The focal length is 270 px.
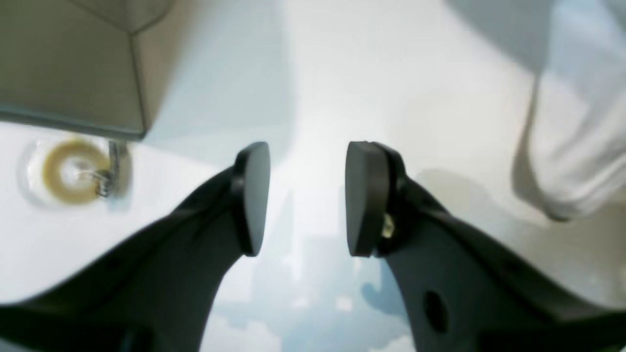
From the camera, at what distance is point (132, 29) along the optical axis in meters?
0.254

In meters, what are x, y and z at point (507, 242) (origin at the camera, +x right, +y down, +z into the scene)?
(0.113, 0.038, 0.157)

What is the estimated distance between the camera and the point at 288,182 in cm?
21.0

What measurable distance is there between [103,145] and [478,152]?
31.6 cm

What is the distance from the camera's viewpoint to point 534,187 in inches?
6.07

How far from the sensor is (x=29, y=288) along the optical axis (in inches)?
11.81

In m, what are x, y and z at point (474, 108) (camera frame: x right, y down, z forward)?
(0.098, -0.044, 0.167)

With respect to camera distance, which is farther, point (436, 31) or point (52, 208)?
point (52, 208)

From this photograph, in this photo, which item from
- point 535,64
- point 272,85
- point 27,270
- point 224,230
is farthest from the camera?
point 27,270

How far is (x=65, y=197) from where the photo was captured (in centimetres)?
23.8

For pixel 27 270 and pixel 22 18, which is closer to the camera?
pixel 22 18

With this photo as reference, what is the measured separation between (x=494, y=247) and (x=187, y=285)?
0.255ft

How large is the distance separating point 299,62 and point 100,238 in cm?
26.9

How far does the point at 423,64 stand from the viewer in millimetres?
179

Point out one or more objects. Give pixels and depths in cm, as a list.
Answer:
- tape roll (74, 171): 24.1 cm

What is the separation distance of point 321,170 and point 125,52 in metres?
0.217

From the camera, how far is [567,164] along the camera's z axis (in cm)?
14.9

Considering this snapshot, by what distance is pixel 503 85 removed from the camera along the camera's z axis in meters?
0.162
